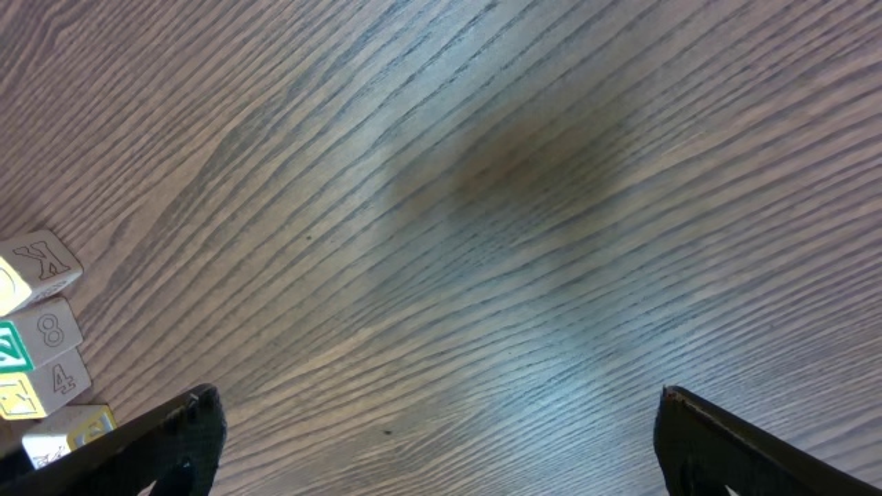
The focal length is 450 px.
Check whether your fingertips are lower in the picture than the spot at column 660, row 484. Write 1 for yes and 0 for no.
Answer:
0.
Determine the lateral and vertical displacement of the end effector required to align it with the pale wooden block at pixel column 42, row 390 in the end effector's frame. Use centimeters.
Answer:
It's 22.2 centimeters to the left and 10.5 centimeters down.
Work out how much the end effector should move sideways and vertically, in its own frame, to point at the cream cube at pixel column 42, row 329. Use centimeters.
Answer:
To line the gripper up with the cream cube at pixel column 42, row 329 in its own frame, it should move 22.0 centimeters to the left and 7.3 centimeters down.
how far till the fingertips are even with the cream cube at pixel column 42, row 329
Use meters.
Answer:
I'd say 0.131 meters.
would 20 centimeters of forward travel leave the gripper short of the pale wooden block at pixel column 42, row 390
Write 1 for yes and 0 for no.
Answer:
0
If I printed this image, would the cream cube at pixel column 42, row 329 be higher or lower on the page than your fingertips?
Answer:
In the image, the cream cube at pixel column 42, row 329 appears higher than the fingertips.
